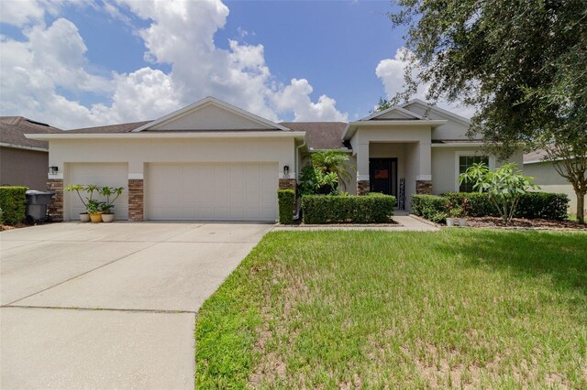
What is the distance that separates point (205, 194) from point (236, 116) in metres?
3.59

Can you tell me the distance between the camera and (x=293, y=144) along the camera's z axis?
11086 millimetres

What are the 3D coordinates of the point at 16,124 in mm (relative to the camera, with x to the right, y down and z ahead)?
(-16471, -4220, 16547)

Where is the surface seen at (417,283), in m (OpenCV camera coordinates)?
(1.88, 1.34, 4.21)

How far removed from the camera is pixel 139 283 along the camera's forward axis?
14.8 feet

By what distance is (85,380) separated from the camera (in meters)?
2.36

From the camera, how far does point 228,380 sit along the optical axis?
2.29m

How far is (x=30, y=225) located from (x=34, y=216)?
41 cm

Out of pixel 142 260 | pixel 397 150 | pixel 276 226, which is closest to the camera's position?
pixel 142 260

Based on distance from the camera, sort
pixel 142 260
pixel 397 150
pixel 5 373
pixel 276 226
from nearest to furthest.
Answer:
1. pixel 5 373
2. pixel 142 260
3. pixel 276 226
4. pixel 397 150

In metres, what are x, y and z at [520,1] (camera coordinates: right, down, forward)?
(3.43, -2.93, 4.21)

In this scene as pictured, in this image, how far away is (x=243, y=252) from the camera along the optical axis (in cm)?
644

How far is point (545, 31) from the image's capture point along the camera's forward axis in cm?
465

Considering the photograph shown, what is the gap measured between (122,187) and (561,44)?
44.9ft

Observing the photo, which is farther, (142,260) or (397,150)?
(397,150)

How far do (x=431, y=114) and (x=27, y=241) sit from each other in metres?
16.8

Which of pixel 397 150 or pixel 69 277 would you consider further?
pixel 397 150

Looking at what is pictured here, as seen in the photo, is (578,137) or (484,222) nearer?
(578,137)

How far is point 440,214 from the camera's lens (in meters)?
9.87

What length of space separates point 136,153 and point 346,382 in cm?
1183

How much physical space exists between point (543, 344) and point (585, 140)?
156 inches

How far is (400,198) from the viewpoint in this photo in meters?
15.0

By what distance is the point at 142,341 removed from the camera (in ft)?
9.50
